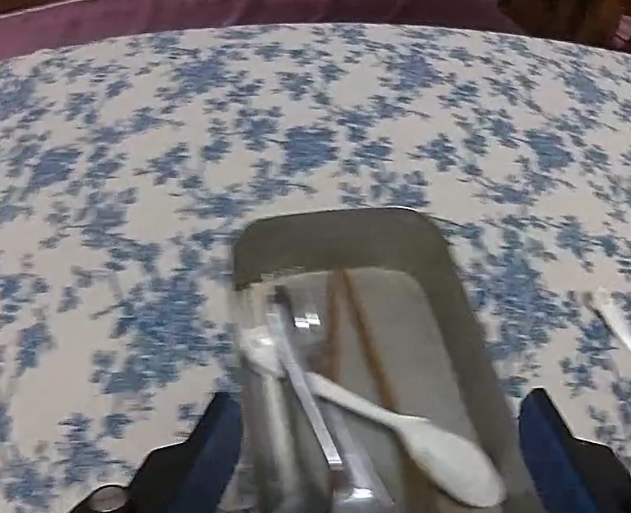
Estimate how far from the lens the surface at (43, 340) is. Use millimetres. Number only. 283
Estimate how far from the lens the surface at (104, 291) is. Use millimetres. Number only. 309
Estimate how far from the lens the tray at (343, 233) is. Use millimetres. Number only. 298
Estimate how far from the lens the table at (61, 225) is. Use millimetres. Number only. 347
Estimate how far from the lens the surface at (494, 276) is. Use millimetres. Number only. 327
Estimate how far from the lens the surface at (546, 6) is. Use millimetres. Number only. 831
